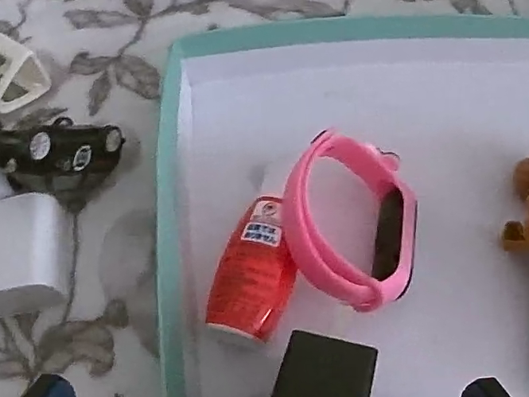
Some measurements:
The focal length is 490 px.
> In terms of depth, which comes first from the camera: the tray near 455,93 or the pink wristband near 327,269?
The pink wristband.
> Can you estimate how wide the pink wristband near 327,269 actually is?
4.9 cm.
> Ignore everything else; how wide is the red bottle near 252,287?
2.4 cm.
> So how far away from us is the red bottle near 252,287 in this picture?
16.3 cm.
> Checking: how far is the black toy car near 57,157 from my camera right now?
17.3 cm.
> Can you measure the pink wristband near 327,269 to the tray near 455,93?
12.7 cm.
